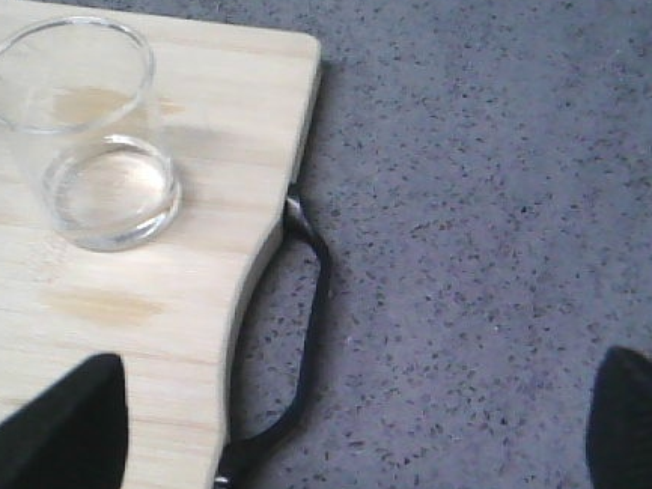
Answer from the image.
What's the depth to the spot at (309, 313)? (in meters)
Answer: 0.253
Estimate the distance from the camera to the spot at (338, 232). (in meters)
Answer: 0.273
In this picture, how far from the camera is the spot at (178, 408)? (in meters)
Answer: 0.215
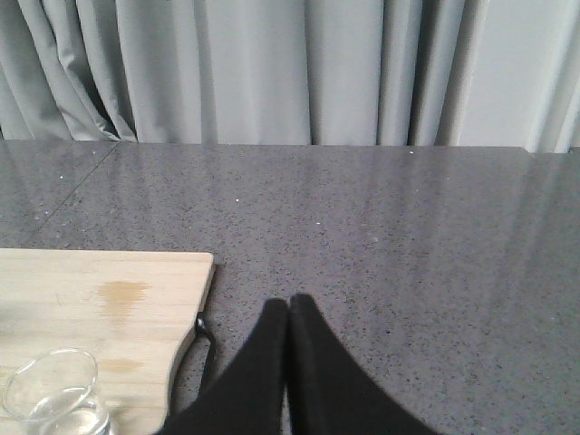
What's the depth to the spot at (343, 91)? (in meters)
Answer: 0.703
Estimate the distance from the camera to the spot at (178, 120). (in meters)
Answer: 0.748
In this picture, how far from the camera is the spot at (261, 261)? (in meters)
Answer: 0.468
